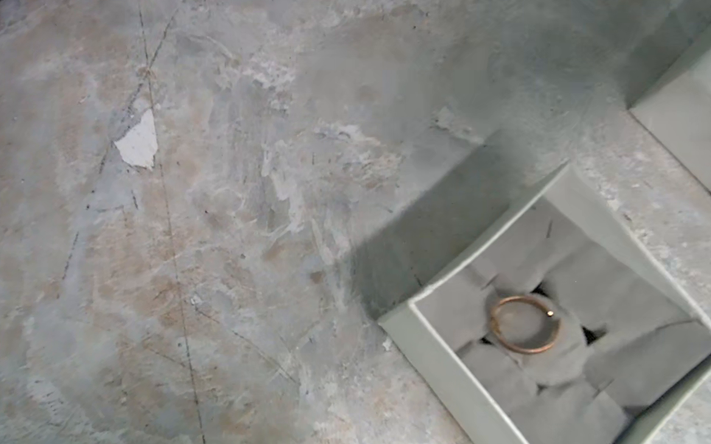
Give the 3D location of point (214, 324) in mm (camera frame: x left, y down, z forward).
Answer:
(50, 34, 164)

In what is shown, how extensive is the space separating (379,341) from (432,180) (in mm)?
62

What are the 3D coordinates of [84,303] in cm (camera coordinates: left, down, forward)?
(9.3, 2.6, 15.6)

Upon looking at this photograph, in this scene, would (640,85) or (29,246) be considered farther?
(640,85)

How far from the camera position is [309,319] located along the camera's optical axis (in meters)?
0.17

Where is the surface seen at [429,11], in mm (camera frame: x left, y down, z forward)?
(-27, -78, 220)

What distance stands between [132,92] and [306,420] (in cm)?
12.9

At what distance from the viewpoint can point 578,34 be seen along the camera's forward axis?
0.23 meters

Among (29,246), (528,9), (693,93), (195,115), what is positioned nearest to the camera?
(29,246)

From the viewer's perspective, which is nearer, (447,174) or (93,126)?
(93,126)

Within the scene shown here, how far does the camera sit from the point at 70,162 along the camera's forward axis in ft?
0.56

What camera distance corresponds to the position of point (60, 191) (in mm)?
166

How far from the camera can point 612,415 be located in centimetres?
15.8

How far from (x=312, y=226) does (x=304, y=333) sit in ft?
0.12

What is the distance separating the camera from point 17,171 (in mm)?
164

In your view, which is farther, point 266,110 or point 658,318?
point 266,110

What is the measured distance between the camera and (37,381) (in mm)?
146

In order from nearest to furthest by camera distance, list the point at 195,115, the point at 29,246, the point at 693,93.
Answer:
the point at 29,246 < the point at 195,115 < the point at 693,93

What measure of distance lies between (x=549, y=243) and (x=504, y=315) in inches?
1.13

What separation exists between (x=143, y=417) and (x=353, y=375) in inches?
2.85

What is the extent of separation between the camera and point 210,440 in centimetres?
15.3

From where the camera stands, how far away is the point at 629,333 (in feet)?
0.55

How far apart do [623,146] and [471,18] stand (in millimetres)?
78
